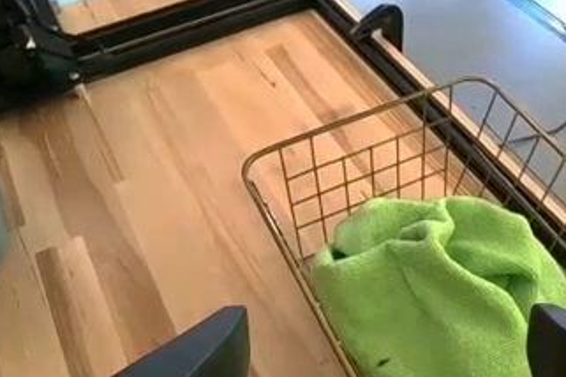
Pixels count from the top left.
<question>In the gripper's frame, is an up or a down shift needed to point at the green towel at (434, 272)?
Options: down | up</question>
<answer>down</answer>
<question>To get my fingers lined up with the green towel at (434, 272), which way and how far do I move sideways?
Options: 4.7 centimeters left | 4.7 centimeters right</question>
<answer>4.7 centimeters right</answer>
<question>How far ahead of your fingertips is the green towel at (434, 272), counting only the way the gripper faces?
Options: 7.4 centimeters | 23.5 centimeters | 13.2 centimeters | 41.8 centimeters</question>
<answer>23.5 centimeters</answer>
